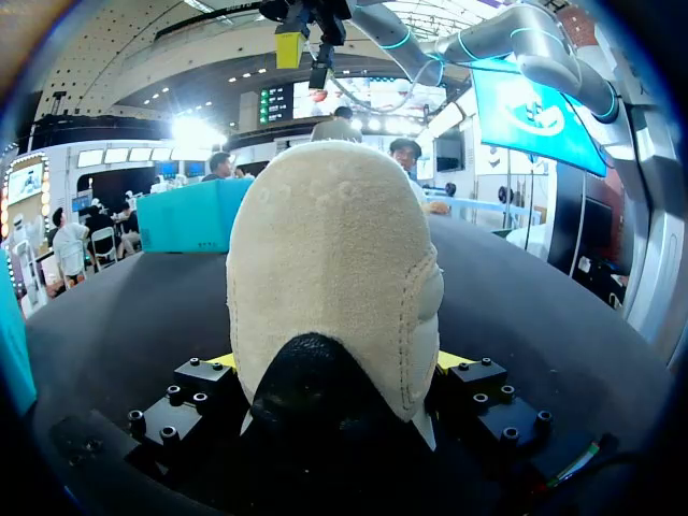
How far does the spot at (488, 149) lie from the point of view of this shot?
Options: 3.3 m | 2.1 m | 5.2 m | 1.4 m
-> 3.3 m
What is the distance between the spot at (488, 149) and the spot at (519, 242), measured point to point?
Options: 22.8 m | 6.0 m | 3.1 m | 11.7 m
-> 3.1 m
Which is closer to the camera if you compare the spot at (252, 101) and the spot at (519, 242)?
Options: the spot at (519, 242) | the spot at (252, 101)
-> the spot at (519, 242)
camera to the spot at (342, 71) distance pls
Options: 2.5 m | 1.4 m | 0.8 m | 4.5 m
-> 4.5 m
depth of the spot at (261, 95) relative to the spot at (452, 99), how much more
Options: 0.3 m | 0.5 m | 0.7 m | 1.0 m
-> 1.0 m
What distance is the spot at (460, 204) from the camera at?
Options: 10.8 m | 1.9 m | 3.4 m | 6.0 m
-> 1.9 m
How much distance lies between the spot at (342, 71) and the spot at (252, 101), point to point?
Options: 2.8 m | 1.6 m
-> 2.8 m
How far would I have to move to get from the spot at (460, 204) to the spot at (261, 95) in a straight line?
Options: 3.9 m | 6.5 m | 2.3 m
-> 6.5 m
